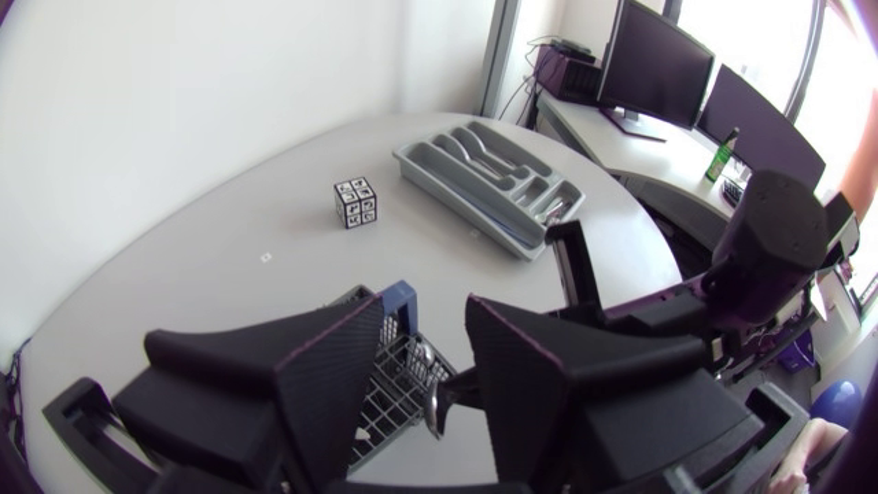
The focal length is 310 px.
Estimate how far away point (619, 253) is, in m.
0.579
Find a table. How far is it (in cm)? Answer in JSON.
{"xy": [207, 276], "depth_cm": 43.7}
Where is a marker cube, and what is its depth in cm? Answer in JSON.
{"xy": [354, 205], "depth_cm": 52.1}
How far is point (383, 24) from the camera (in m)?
0.725
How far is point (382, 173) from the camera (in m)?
0.676
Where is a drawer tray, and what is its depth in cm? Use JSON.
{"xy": [460, 206], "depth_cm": 56.5}
